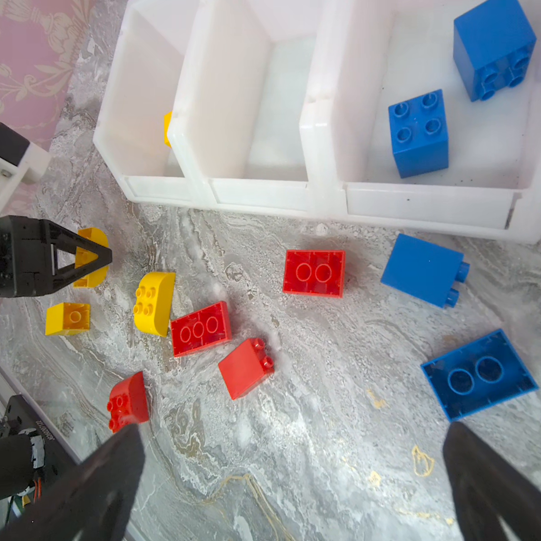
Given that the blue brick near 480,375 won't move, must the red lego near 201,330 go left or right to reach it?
Right.
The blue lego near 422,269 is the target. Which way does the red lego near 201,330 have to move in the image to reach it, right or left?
Right.
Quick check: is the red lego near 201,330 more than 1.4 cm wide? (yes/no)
Yes.
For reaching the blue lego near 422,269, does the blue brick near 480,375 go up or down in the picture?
Up.
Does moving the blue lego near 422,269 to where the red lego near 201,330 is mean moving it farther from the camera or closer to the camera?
Farther.
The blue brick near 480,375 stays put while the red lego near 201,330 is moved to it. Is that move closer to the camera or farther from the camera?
Closer.
